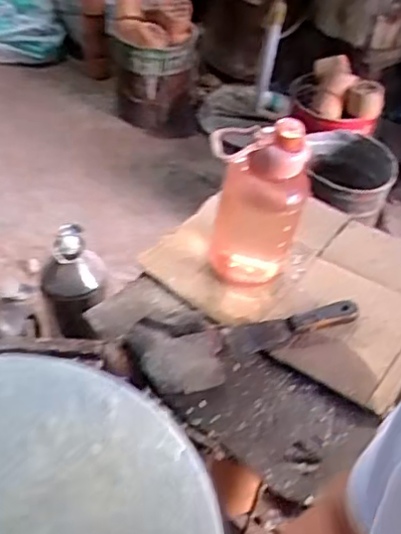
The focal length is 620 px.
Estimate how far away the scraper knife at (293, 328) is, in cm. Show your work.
Edges: (235, 343), (358, 311)
Actual size across the line of sight ≈ 16.9 cm
Apparent size = √((358 − 235)² + (343 − 311)²) = 127 px
Depth = focal length × actual size ÷ apparent size = 620 × 16.9 ÷ 127 = 82.5 cm
